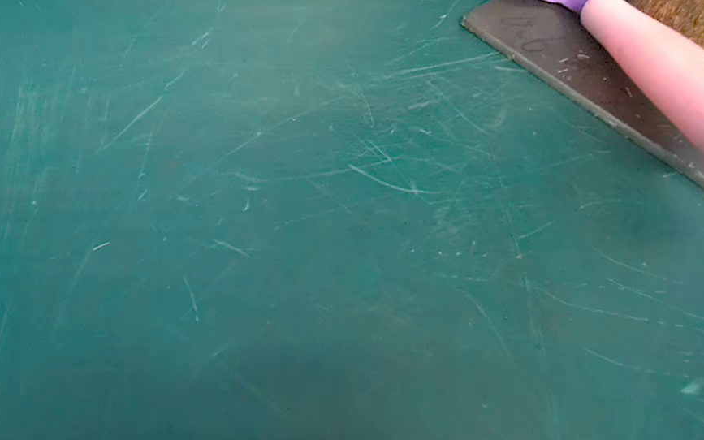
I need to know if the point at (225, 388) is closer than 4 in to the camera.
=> Nope
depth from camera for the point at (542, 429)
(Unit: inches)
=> 6.8 in
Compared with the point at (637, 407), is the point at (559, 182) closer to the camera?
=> Nope
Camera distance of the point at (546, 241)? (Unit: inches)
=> 8.1 in
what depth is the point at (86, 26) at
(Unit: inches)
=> 9.4 in
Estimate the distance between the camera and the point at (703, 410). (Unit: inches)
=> 7.1 in
